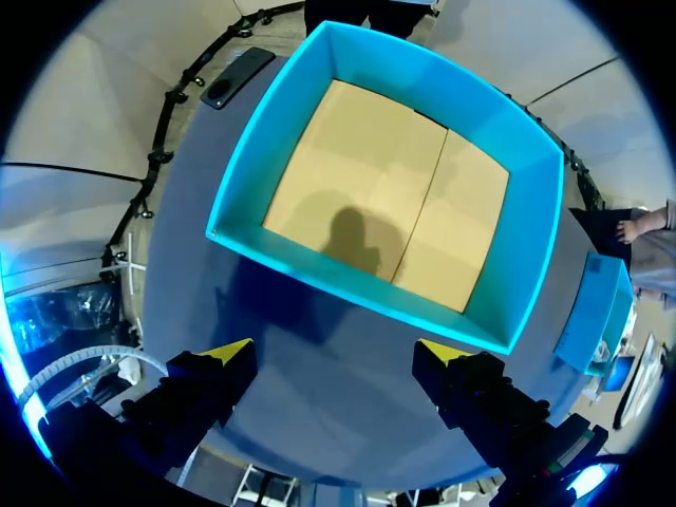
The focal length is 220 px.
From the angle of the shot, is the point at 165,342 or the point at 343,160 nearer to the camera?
the point at 343,160

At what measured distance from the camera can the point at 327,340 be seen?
0.35 metres

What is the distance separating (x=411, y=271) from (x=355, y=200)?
13.7cm

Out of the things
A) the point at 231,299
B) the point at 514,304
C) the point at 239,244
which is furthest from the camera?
the point at 231,299

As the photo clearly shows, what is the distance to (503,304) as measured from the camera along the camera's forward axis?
0.787ft

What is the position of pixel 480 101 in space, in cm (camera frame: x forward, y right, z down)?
(19.1, 18.8, -20.4)

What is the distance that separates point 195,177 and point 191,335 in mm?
300

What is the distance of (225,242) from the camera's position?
0.628ft

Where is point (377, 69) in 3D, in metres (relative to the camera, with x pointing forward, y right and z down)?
(0.226, 0.058, -0.267)

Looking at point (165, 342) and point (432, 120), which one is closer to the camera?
point (432, 120)

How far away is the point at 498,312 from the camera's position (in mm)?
246

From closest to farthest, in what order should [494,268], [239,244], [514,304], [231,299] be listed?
[239,244]
[514,304]
[494,268]
[231,299]

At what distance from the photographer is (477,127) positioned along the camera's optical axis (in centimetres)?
24.6

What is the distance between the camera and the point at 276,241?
0.27 meters

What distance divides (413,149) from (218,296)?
40.2 cm

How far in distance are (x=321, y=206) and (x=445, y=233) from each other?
195mm

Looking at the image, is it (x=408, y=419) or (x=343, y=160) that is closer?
(x=343, y=160)

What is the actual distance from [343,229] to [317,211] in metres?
0.05

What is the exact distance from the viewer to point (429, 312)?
23.9 centimetres

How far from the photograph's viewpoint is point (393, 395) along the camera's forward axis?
360mm

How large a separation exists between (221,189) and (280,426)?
1.560 feet

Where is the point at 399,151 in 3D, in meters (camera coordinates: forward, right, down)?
(0.304, 0.097, -0.164)

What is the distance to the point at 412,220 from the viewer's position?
318 millimetres
